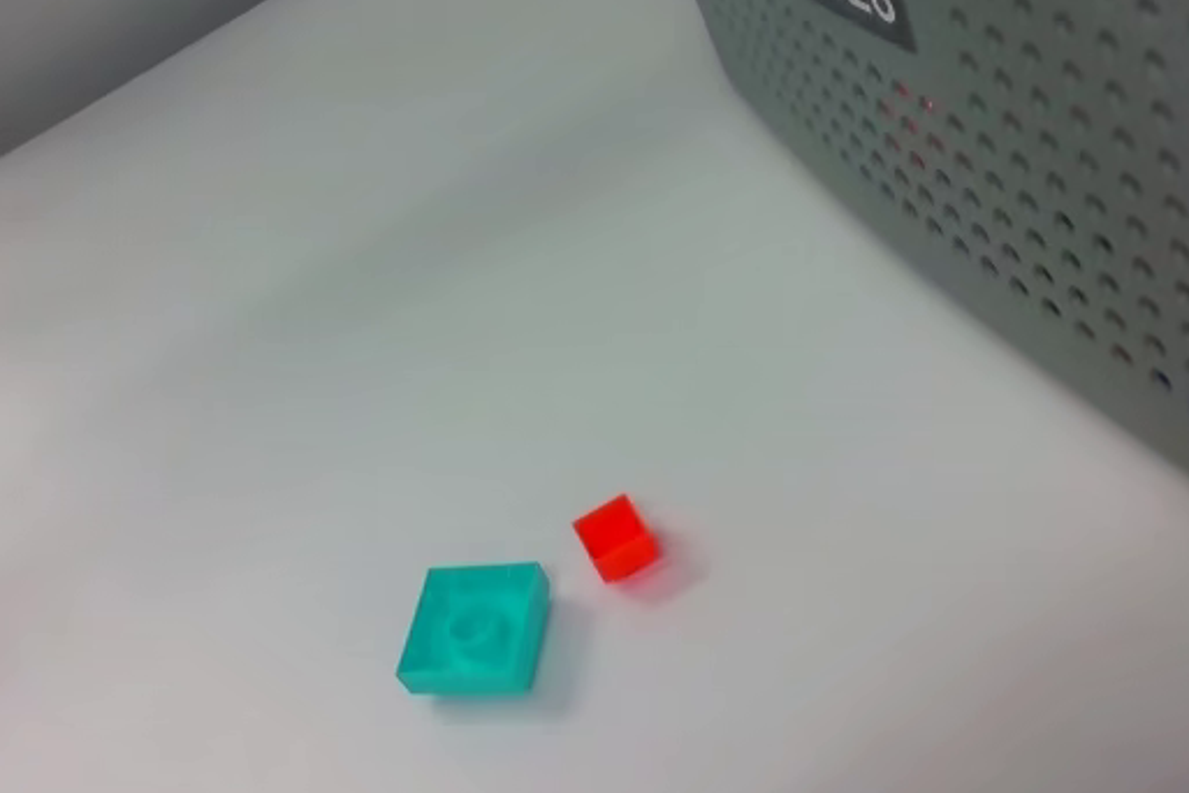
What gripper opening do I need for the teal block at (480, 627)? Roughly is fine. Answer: Approx. 34 mm
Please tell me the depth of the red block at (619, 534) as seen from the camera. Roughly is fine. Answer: Approx. 340 mm
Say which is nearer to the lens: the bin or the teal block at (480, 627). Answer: The bin
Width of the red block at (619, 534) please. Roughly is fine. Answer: Approx. 16 mm
